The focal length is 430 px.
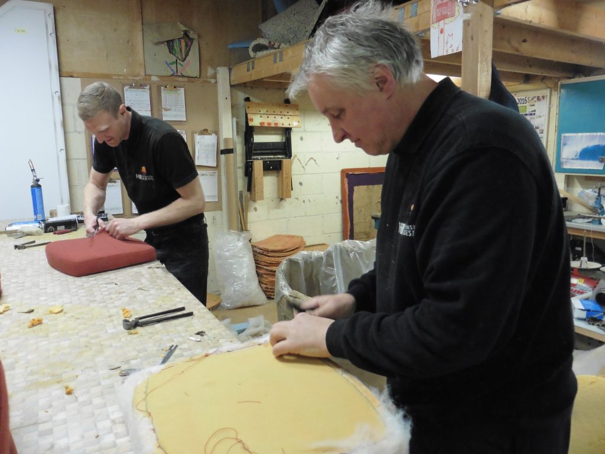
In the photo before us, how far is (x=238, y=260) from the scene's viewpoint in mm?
3877

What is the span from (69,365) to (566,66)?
4.38 m

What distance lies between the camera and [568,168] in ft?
12.8

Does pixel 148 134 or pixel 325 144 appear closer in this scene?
pixel 148 134

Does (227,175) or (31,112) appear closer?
(31,112)

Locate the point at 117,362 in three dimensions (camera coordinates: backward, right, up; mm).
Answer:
(-980, -420, -307)

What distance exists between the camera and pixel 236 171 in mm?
4000

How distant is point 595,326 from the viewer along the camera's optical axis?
213 cm

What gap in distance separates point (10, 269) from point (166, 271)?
636 millimetres

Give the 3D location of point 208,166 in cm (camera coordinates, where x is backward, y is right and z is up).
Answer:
(-395, -86, 55)

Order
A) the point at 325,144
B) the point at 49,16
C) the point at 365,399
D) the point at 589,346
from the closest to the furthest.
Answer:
the point at 365,399 < the point at 589,346 < the point at 49,16 < the point at 325,144

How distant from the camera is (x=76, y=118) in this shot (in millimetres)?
3410

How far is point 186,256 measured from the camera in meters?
2.21

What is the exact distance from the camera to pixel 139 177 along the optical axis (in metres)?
2.14

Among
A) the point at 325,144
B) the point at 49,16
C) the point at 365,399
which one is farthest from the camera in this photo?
the point at 325,144

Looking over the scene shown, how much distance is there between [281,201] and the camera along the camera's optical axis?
14.1 feet

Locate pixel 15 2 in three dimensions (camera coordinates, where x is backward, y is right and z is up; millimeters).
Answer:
(-3088, -2050, 1599)

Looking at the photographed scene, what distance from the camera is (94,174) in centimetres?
246

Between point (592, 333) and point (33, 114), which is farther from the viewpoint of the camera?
point (33, 114)

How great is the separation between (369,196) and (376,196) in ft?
0.26

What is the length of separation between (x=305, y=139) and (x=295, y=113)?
0.28 m

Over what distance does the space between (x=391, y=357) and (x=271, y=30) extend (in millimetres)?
3197

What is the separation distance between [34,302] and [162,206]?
913mm
